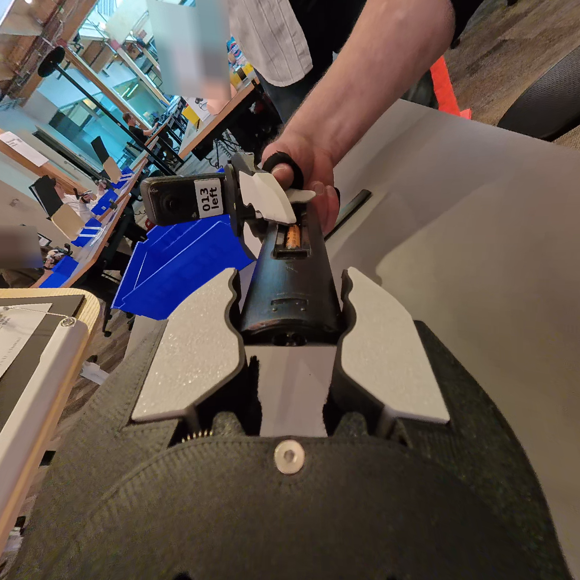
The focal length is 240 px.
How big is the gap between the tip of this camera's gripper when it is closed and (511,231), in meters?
0.223

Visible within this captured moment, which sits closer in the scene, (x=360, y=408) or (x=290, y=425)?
(x=360, y=408)

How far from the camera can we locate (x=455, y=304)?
0.221 m

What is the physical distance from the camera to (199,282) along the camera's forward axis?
17.82 inches

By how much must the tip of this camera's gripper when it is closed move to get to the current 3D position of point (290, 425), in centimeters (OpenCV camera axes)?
(-0.1, 15.0, 10.8)

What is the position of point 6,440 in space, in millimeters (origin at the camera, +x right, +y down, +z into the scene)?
(-209, 111, 180)

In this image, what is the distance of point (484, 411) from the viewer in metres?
0.061

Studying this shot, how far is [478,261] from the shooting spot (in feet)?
0.747

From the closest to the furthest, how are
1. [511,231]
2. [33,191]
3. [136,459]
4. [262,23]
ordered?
[136,459] < [511,231] < [262,23] < [33,191]

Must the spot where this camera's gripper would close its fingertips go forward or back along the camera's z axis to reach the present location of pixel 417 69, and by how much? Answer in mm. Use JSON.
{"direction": "forward", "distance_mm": 128}

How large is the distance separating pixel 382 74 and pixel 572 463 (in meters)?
0.360

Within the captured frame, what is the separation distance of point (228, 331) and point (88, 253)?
8.575 feet

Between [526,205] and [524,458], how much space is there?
0.889ft

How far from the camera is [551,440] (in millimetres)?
151

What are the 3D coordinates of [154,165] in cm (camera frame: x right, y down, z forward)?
(-235.5, -216.5, 423.9)

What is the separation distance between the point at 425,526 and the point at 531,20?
2618mm

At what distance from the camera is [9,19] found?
3942 millimetres

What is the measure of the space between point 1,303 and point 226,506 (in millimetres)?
402

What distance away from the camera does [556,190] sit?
220 millimetres

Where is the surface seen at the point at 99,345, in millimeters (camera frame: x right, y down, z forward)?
(-2258, 660, 2880)

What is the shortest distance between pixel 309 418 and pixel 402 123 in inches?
18.23

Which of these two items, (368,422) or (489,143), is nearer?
(368,422)

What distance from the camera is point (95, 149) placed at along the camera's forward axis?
2.785m

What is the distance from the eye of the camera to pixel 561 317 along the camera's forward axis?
6.94 inches

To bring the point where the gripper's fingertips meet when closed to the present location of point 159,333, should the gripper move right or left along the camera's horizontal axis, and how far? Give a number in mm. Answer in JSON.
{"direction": "left", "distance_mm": 45}

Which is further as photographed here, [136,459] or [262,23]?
[262,23]

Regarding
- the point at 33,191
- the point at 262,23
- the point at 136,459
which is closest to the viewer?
the point at 136,459
